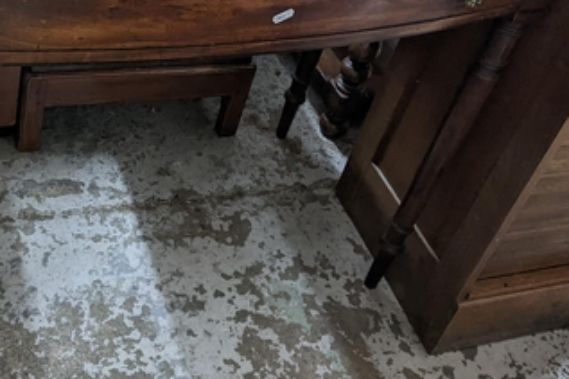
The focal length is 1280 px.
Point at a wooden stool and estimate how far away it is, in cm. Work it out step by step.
Pixel: (131, 90)
Endpoints: (22, 99), (250, 81)
Size in pixels = √((250 - 22)² + (99 - 81)²) = 229 px
True size ≈ 38.1 cm
Depth = focal length · true size / size in pixels = 1280 · 38.1 / 229 = 213.0 cm
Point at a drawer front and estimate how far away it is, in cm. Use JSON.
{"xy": [148, 9], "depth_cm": 140.4}
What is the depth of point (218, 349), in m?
1.892
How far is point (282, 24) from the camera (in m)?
1.478
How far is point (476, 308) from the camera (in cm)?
191.4
